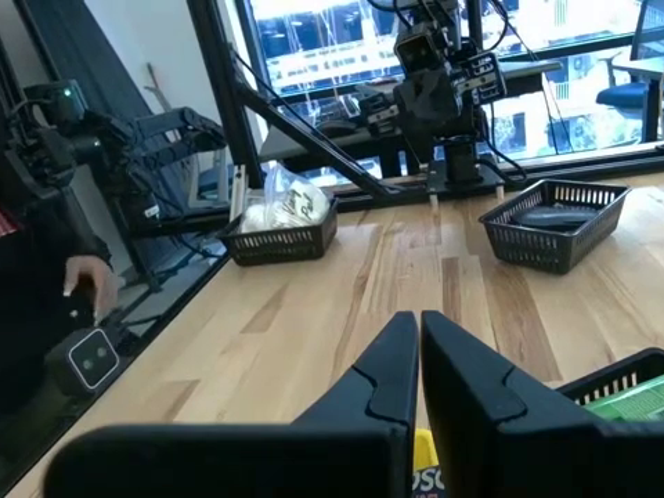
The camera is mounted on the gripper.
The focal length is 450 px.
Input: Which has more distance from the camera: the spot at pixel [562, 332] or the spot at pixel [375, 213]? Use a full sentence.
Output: Between the spot at pixel [562, 332] and the spot at pixel [375, 213], the one that lies farther from the camera is the spot at pixel [375, 213].
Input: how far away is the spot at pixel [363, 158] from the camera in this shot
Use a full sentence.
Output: The distance from the camera to the spot at pixel [363, 158] is 111.9 centimeters.
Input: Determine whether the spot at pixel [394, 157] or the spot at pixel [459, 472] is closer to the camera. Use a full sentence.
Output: Comparing the spot at pixel [394, 157] with the spot at pixel [459, 472], the nearer to the camera is the spot at pixel [459, 472].
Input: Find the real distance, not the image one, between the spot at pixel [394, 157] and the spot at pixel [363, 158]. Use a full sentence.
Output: As the crow flies, the spot at pixel [394, 157] to the spot at pixel [363, 158] is 8.3 centimeters.
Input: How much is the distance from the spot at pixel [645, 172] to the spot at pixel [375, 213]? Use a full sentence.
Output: The vector from the spot at pixel [645, 172] to the spot at pixel [375, 213] has a length of 43.0 centimeters.
